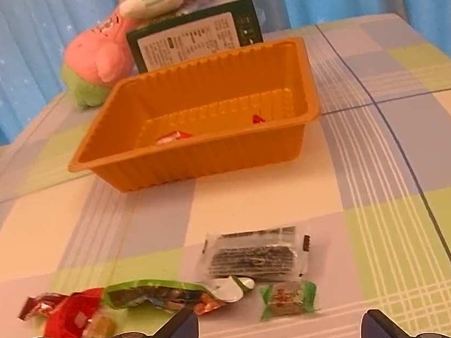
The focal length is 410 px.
Operator: width check, the small green sweet vs 6 cm: is it wider
Robot: No.
Operator: How long is the small green sweet physically? [cm] Reply in plain English.
Robot: Best guess, 3.8 cm.
